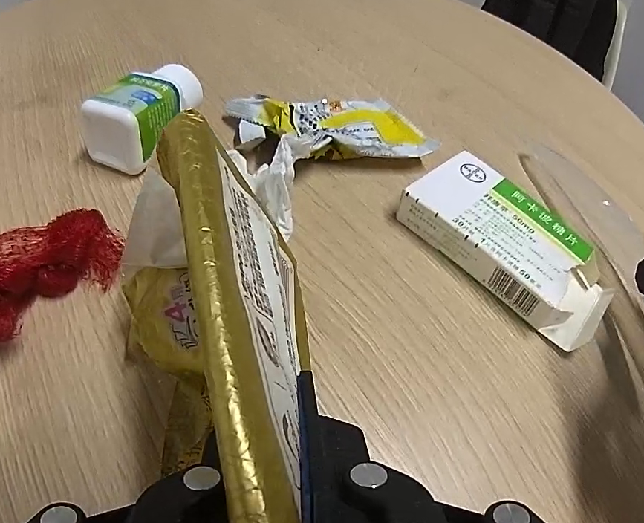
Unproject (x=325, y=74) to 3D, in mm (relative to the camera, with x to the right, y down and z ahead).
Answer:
(5, -143, 330)

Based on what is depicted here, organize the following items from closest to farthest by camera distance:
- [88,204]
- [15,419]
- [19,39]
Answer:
1. [15,419]
2. [88,204]
3. [19,39]

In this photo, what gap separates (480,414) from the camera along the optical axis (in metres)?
0.164

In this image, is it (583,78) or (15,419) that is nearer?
(15,419)

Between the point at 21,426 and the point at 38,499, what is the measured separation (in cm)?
2.9

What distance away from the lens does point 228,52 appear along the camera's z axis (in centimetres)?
34.1

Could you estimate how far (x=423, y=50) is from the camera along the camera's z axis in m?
0.394

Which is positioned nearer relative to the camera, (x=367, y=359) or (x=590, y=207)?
(x=367, y=359)

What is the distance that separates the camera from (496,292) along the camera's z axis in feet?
0.655

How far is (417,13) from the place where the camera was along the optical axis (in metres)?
0.481

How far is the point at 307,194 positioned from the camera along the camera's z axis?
234 mm

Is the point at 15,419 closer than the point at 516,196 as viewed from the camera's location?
Yes

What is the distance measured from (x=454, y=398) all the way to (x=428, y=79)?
0.276 m

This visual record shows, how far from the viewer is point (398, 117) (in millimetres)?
281

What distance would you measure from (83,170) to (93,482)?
0.172 m

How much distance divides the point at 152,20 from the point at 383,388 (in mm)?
411

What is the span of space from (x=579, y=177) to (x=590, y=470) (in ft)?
0.688

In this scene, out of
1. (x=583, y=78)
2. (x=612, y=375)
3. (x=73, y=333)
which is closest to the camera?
(x=73, y=333)

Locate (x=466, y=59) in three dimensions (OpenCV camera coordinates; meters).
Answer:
(0.143, -0.196, 0.399)

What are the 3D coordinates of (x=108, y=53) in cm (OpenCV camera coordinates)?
(-17.8, -18.2, 33.2)

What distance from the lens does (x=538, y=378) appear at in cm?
17.8

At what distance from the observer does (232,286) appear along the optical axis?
8.8 centimetres

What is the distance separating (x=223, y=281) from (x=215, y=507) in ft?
0.143
